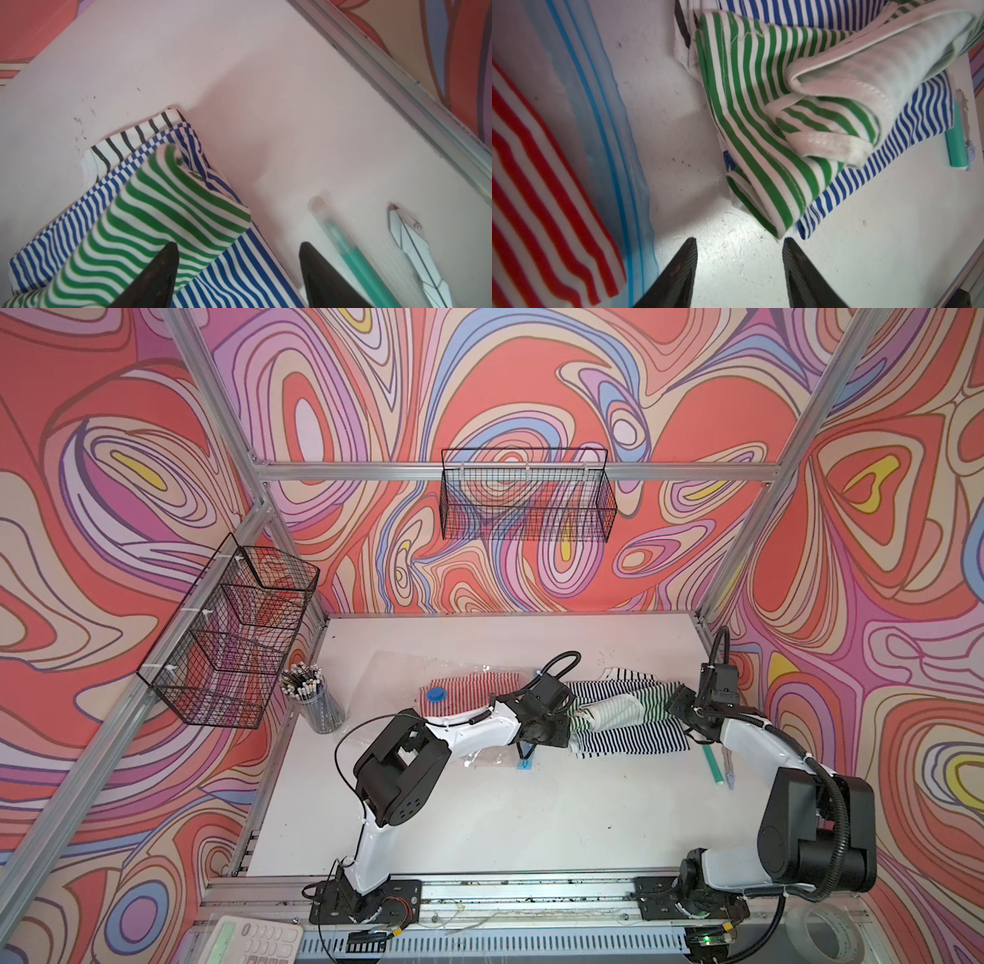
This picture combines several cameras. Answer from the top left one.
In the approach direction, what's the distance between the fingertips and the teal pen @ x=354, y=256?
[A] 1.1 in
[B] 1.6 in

[A] 1.1 in

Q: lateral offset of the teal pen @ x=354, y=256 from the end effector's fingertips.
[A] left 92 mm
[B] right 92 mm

[B] right 92 mm

